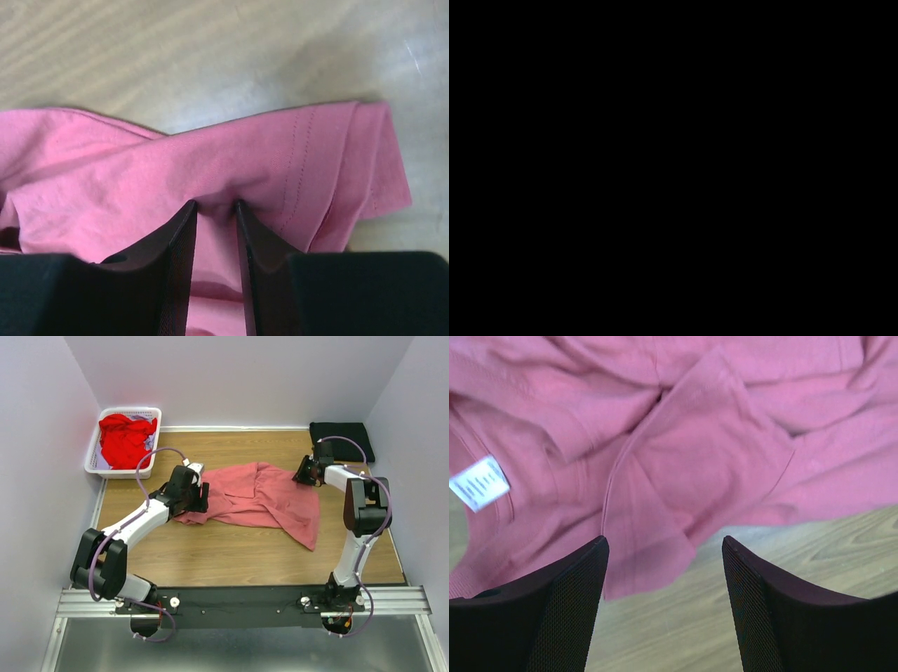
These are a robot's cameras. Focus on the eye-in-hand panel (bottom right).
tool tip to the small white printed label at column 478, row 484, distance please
5.9in
